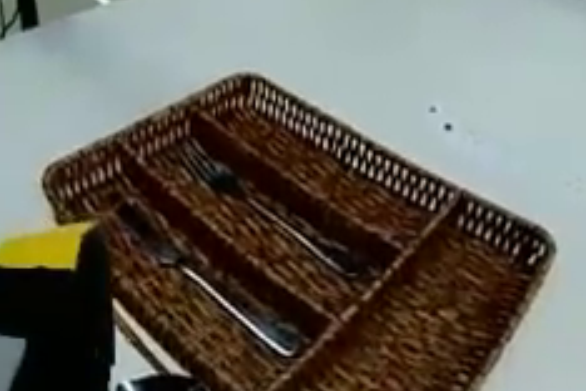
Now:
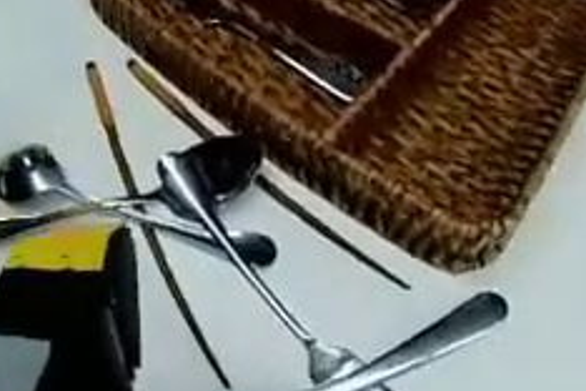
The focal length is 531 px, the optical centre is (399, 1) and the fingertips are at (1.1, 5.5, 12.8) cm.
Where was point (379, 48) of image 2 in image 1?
[312, 317]
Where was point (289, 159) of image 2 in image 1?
out of view
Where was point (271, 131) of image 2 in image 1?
[215, 383]
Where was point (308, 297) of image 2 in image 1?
out of view
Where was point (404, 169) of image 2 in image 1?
out of view
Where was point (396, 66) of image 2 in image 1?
[325, 338]
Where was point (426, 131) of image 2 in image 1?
[350, 385]
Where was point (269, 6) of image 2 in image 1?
[217, 256]
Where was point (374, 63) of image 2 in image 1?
[307, 327]
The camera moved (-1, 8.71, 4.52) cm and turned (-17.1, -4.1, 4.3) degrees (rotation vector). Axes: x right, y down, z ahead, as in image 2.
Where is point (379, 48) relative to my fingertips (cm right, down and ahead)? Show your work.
In image 1: (312, 317)
Lens distortion: too large to triangulate
Estimated depth ≈ 31.6 cm
Right of the camera = (x − centre x) × depth / focal length = (379 − 399) × 31.6 / 531 = -1.2 cm
Down from the camera = (y − centre y) × depth / focal length = (48 − 1) × 31.6 / 531 = 2.8 cm
Offset = (right, down, depth) − fingertips = (-1.2, 2.8, 31.6) − (1.1, 5.5, 12.8) = (-2.3, -2.7, 18.8) cm
Would the fingertips close on that exact spot? no
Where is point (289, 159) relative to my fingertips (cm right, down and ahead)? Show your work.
In image 1: out of view, so can't triangulate
Estimated depth ≈ 27.4 cm
Right of the camera ≈ -6.0 cm
Down from the camera ≈ 8.6 cm
Offset = (right, down, depth) − fingertips = (-6.0, 8.6, 27.4) − (1.1, 5.5, 12.8) = (-7.1, 3.1, 14.6) cm
Would the fingertips close on that exact spot? no
